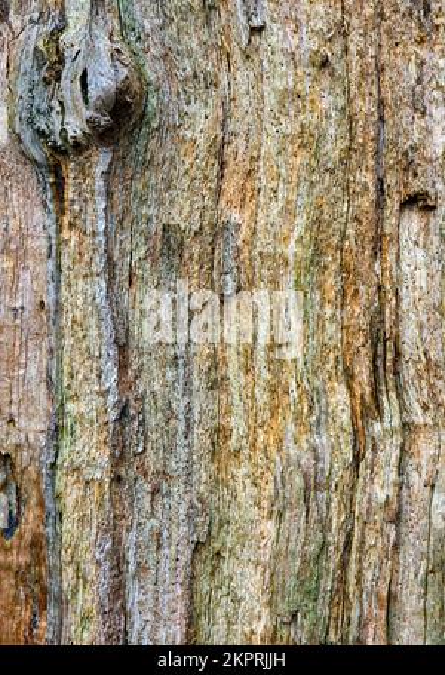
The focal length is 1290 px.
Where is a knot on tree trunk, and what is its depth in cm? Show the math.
Location: (74, 86)
Edges: (43, 162), (98, 15)
Apparent span = sqrt((98 - 43)^2 + (162 - 15)^2) = 157 px
Actual span: about 16.0 cm
Distance = focal length * actual span / apparent span = 1290 * 16.0 / 157 = 131.5 cm
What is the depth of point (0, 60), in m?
1.356
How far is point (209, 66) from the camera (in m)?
1.346
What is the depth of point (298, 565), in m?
1.331
